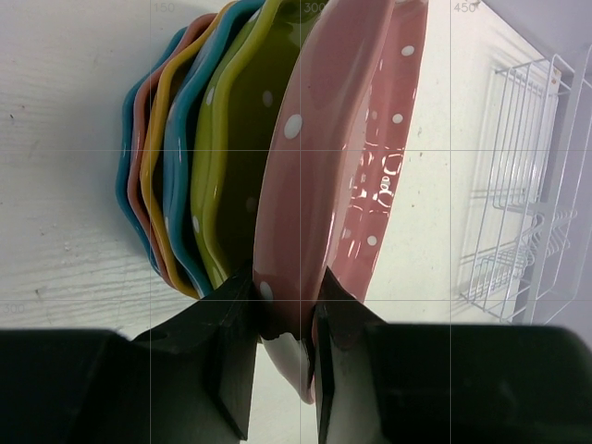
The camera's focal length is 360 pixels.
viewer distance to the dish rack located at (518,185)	68.8 cm
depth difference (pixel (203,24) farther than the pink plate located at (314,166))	7.3 cm
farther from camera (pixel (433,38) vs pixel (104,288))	pixel (433,38)
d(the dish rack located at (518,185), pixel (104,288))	72.5 cm
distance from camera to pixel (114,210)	21.2 cm
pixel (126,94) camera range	20.4 cm
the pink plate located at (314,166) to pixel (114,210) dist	15.9 cm
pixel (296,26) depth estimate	14.2 cm
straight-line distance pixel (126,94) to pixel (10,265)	10.9 cm
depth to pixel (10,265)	18.4 cm
